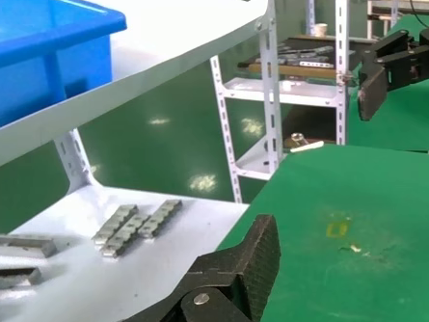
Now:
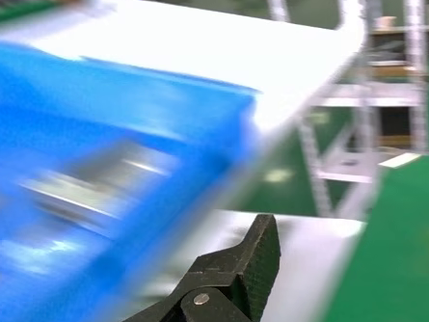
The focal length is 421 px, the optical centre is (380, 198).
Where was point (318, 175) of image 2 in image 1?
[233, 171]
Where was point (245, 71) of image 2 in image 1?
[135, 23]
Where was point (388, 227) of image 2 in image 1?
[281, 204]
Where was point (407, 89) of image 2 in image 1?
[330, 90]
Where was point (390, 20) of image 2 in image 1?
[324, 27]
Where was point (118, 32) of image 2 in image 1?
out of view
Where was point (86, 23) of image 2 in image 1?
out of view
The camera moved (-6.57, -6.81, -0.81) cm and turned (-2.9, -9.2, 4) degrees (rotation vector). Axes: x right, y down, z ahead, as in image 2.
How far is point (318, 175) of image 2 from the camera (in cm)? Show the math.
Same point in image 1: (233, 171)
Lens distortion: small
With the camera's turn undone = (233, 171) rotated by (2.9, 9.2, -4) degrees = (303, 159)
Parallax in y = 159 − 175 = -16 px
Pixels from centre = 159 − 198 = -39 px
Depth = (focal length × move down − pixels from centre × move ahead) ÷ parallax = (421 × (-6.81) − (-39) × (-0.81)) ÷ (-16) = (-2867.01 − 31.59) ÷ (-16) = -2898.6 ÷ (-16) = 181.2 cm
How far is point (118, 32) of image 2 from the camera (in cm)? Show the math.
Same point in image 1: out of view, so can't triangulate
Depth by eye ≈ 77.4 cm
